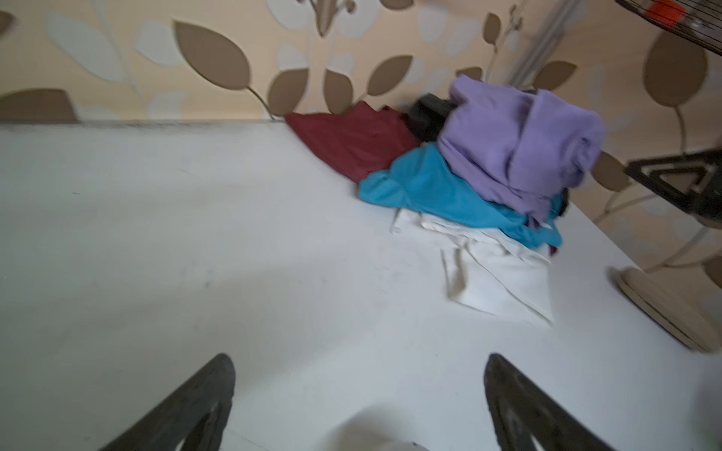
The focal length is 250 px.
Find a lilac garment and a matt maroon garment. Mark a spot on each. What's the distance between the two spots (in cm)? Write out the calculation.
Lilac garment: pixel (520, 143), depth ≈ 43.1 cm
Matt maroon garment: pixel (359, 139), depth ≈ 47.0 cm
Offset across the image ≈ 27.5 cm
Depth offset = 47.0 − 43.1 = 3.9 cm
Distance = √(offset across the image² + depth offset²) = √(27.5² + 3.9²) = 27.8 cm
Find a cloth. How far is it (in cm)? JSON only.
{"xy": [497, 273], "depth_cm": 38.7}
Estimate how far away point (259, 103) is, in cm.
46.3
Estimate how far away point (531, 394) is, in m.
0.072
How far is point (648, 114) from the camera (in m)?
0.538
